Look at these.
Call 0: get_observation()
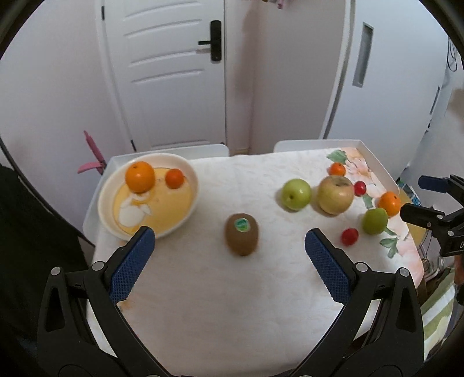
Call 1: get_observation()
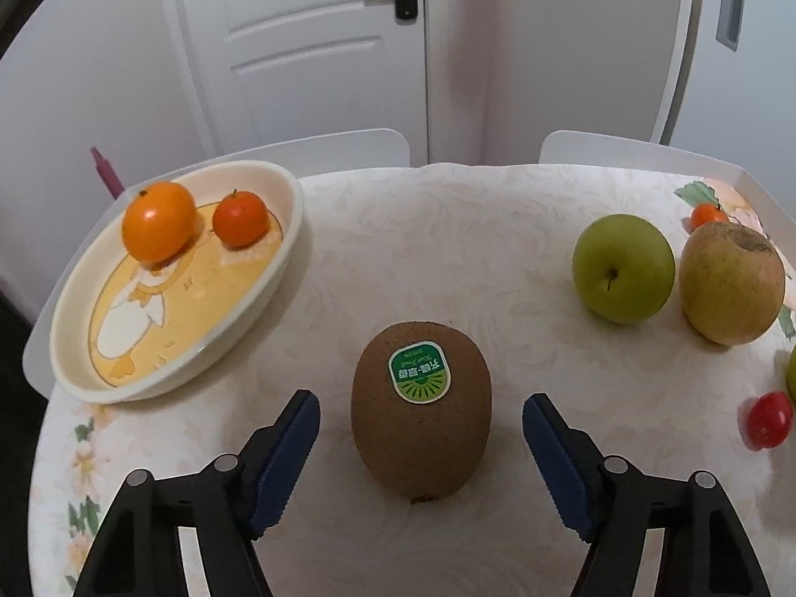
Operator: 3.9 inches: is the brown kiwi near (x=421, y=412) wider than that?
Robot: No.
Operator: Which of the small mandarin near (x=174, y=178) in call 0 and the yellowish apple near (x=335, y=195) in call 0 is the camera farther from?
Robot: The small mandarin.
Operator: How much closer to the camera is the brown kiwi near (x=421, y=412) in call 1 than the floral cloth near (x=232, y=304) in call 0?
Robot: 4 inches.
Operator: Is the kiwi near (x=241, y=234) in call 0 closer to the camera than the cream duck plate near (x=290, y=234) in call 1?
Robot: No.
